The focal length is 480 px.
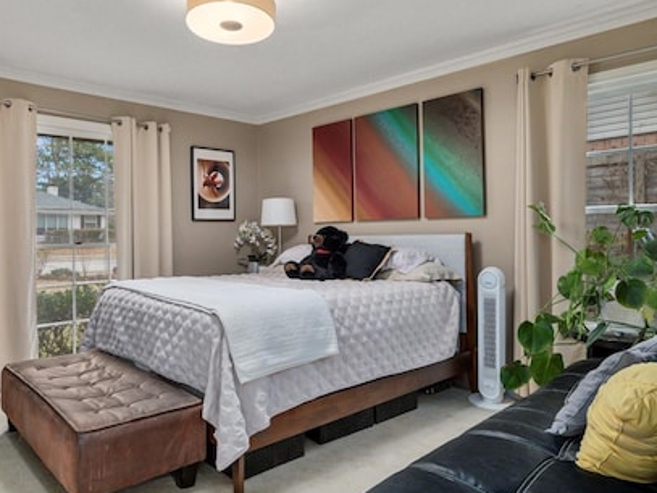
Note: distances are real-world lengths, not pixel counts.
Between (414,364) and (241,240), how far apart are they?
2385 millimetres

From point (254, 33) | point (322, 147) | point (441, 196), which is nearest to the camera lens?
point (254, 33)

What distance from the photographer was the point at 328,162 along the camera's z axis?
15.5 ft

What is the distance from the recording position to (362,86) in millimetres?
4383

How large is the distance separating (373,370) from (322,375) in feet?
1.47

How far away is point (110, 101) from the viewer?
4081mm

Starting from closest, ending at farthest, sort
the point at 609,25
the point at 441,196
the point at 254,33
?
1. the point at 254,33
2. the point at 609,25
3. the point at 441,196

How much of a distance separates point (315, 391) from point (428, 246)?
5.94 ft

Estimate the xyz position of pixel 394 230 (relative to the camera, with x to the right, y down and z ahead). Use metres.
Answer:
(0.54, -0.14, 4.30)

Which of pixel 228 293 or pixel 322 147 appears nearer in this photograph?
pixel 228 293

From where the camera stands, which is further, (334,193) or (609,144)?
(334,193)

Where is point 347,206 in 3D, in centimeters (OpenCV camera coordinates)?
(15, -38, 460)

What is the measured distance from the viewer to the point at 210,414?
210 centimetres

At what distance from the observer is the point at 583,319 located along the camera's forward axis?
9.93ft

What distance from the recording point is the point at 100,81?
3849 mm

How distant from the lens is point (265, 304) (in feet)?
7.81

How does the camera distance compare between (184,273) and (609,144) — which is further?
(184,273)

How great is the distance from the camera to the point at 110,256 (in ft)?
13.6

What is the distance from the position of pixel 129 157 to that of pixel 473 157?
9.39ft

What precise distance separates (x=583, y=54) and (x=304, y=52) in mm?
1813

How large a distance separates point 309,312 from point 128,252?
2.32 metres

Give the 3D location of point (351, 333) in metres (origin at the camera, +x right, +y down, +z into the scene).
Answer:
(0.11, 0.49, 2.78)

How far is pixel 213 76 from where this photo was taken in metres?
3.92
